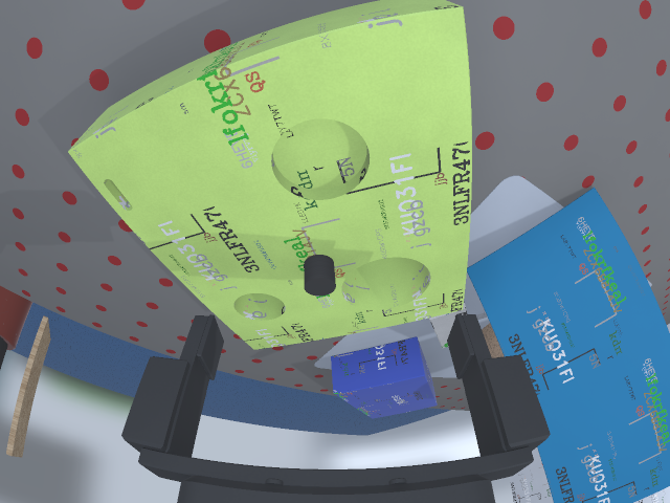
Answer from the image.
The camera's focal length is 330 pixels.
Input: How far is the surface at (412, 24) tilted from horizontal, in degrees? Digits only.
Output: 0
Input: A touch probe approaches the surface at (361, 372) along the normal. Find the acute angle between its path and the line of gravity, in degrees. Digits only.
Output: 90
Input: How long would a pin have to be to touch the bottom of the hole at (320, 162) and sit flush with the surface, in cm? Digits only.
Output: 0.6
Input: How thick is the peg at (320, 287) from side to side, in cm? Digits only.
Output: 1.4
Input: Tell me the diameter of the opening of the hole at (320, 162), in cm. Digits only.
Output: 3.4
